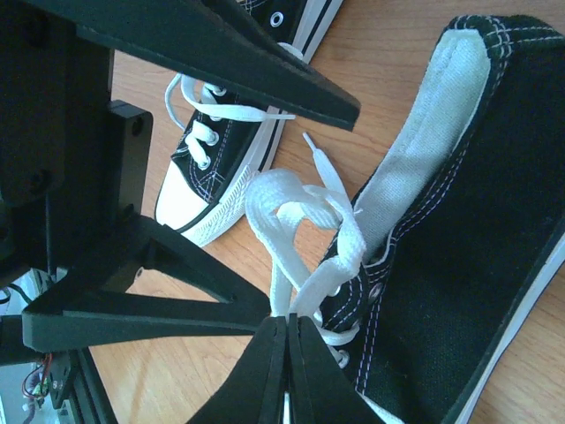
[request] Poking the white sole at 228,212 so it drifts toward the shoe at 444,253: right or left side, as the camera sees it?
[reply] Left
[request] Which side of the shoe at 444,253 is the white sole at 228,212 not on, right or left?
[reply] Right
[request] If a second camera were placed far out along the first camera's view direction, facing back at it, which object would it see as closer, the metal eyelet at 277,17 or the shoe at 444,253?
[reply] The metal eyelet
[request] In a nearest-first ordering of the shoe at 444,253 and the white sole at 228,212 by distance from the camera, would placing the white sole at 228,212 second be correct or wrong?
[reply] Correct
